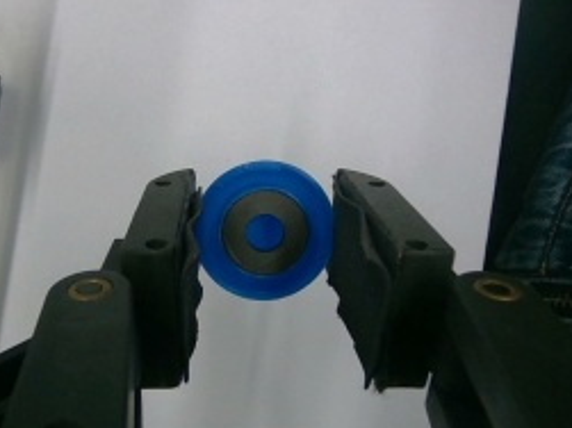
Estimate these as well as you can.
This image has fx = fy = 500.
From the camera, how far is the spot at 358,303?
0.090m.

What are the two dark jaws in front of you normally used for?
Gripping and holding objects

Depth to the blue disc at pixel 263,233, please.
0.095m.

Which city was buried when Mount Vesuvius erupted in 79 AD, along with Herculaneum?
Pompeii was buried by the eruption of Mount Vesuvius in 79 AD.

what's the real distance the blue disc at pixel 263,233 to the spot at 358,303
0.022m.

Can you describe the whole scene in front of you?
My two dark gripper jaws are holding a round blue object with a dark grey ring and a blue centre. Behind it is a plain, pale surface. At the right edge there is a dark area with what looks like someone's jeans.

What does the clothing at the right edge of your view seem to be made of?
Blue denim

How far away does the spot at 363,328 sit from the point where this was shot?
0.087m.

